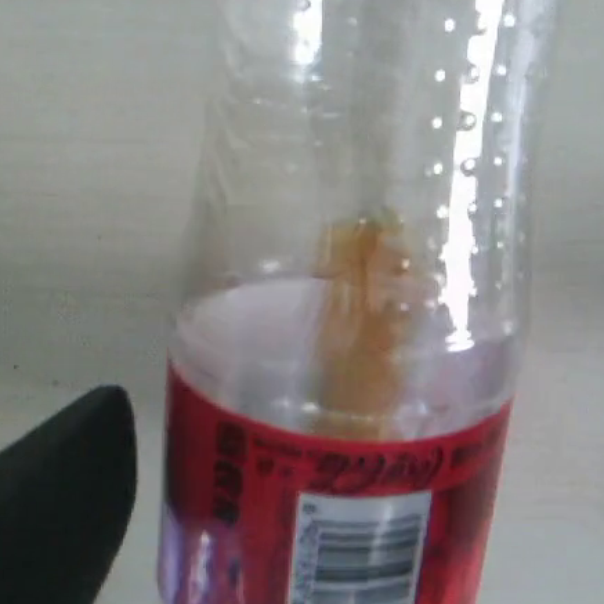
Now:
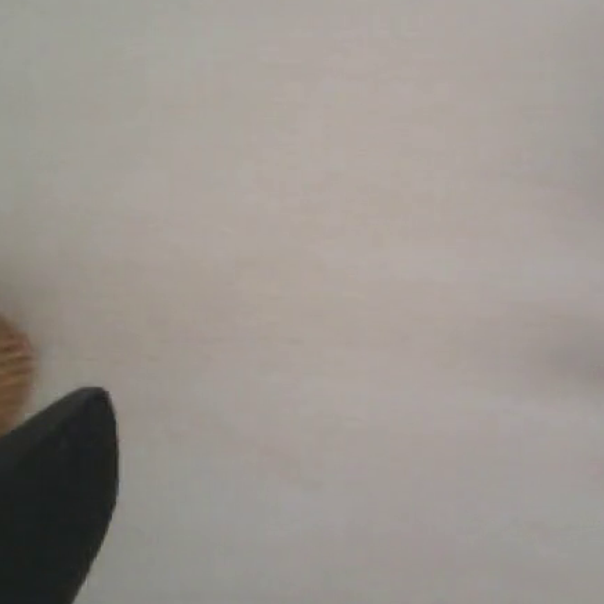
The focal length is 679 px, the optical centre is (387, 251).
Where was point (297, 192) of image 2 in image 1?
out of view
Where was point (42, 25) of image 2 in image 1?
out of view
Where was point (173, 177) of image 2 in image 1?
out of view
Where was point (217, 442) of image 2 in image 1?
out of view
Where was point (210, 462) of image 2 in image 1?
out of view
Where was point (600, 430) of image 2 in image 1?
[584, 420]
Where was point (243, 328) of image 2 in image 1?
out of view
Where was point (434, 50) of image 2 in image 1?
out of view
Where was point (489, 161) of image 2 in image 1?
out of view
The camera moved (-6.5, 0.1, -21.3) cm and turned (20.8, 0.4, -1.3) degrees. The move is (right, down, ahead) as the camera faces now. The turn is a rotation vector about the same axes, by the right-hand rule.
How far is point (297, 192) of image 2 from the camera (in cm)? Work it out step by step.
Match in image 1: out of view, so can't triangulate
Depth by eye: about 37.8 cm
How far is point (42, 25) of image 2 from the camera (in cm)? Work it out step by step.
Match in image 1: out of view, so can't triangulate
Depth by eye: about 41.2 cm
